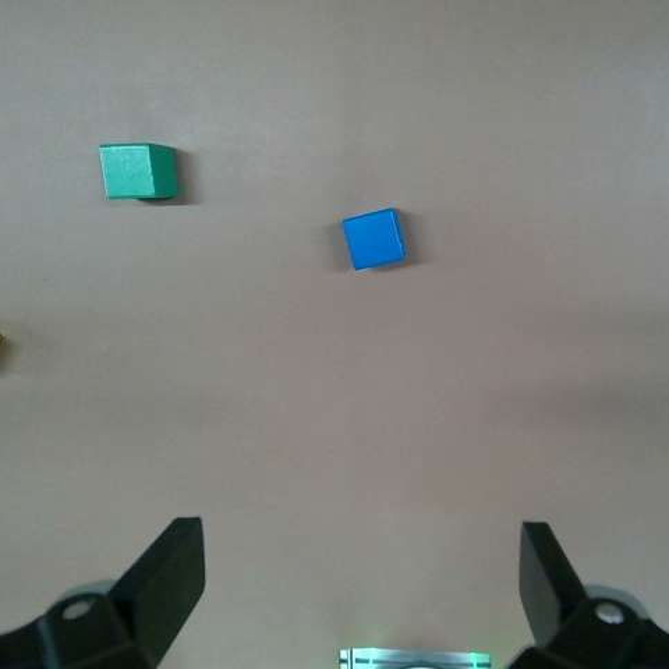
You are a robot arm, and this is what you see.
From the viewpoint of this photo, the blue block at (x=374, y=236) is 0.512 meters away.
Width-wise, the blue block at (x=374, y=236) comes in at 0.051 meters.
The segment joining the green block at (x=138, y=170) and the blue block at (x=374, y=236) has a length of 0.229 meters.
